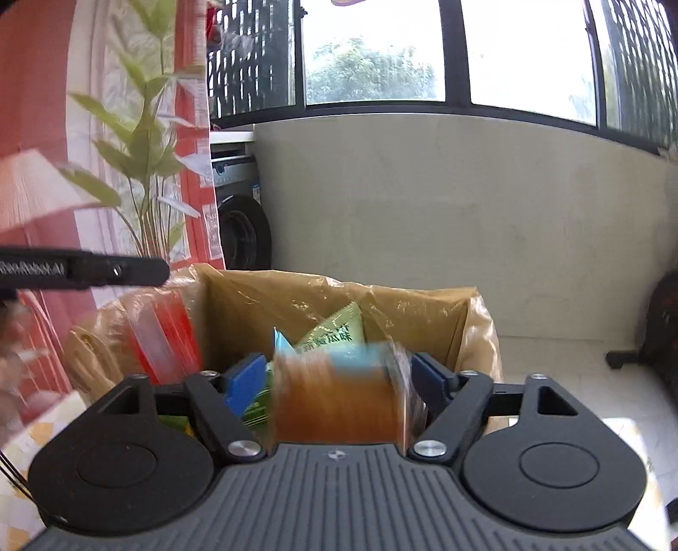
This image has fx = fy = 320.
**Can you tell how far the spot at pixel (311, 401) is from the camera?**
0.113 m

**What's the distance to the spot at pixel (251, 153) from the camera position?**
1.336 m

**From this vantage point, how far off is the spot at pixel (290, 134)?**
1.294 m

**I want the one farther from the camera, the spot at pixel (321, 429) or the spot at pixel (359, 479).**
the spot at pixel (321, 429)

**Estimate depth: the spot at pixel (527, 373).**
1.125 m

